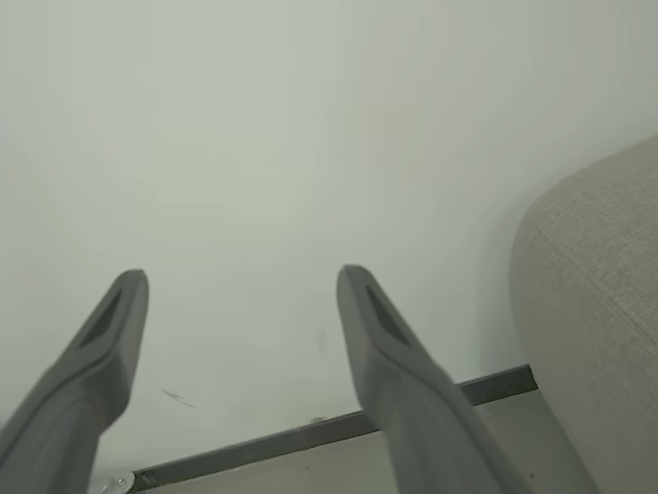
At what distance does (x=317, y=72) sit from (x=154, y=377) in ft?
1.571

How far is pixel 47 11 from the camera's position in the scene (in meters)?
0.469

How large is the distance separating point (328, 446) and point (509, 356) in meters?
0.293

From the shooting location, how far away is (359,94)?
0.529 m

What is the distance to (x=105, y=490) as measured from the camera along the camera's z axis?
71.1cm

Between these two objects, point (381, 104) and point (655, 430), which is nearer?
point (655, 430)

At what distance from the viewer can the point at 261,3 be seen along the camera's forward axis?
0.485 meters

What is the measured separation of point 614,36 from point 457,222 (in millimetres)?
215

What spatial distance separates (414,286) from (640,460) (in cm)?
33.3

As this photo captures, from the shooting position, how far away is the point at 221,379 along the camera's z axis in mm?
685

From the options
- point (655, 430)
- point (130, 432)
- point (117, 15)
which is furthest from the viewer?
point (130, 432)

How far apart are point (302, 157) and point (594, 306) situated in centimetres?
31.4

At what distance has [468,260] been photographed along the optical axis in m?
0.618

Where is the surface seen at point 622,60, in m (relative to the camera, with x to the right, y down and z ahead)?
(0.270, -0.173, 0.532)

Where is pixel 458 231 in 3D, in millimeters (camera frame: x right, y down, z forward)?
(144, -18, 601)

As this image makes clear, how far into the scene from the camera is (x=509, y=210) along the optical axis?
0.593 meters

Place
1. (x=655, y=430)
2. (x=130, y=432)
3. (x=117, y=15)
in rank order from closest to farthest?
(x=655, y=430)
(x=117, y=15)
(x=130, y=432)

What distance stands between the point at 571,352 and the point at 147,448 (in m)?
0.651

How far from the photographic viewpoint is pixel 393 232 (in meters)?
0.599

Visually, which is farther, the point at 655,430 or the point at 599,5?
the point at 599,5

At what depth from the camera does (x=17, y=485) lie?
5.3 centimetres

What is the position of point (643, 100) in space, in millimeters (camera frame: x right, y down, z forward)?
(298, -140, 548)

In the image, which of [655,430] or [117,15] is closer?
[655,430]
